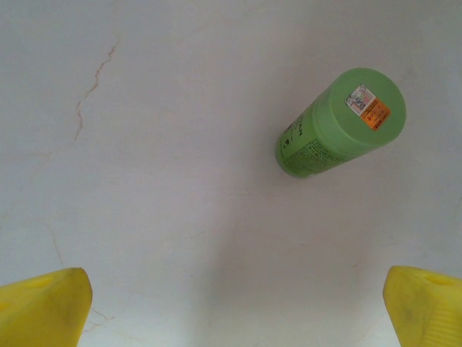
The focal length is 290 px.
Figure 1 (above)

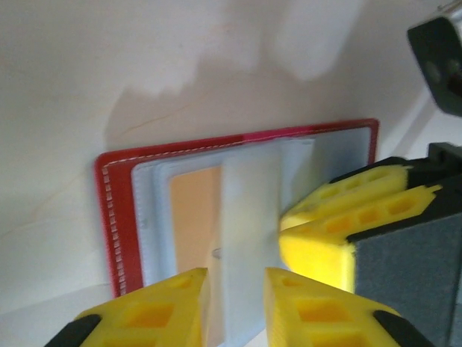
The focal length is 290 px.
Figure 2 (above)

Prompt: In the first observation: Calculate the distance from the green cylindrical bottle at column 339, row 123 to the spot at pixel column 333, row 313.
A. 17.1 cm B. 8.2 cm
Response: A

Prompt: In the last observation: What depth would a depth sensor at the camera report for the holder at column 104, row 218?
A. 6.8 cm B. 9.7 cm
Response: B

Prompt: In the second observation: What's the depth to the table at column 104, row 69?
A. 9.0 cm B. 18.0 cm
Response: A

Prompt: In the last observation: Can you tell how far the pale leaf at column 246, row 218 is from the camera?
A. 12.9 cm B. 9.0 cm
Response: A

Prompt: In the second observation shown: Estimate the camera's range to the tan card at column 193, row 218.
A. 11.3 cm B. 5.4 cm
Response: A

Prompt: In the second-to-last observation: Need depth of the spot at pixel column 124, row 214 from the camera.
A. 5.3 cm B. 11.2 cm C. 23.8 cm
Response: C

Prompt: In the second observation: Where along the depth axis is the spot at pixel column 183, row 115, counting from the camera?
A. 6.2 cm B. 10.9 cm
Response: B

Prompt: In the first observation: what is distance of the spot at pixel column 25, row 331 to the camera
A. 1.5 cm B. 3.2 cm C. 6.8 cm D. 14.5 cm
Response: C

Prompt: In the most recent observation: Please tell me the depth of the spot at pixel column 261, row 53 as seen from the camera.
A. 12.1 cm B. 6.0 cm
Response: A

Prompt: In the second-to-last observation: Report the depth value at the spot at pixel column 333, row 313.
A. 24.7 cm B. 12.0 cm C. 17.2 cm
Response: A

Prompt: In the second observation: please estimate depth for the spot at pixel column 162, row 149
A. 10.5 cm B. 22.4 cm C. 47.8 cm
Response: A

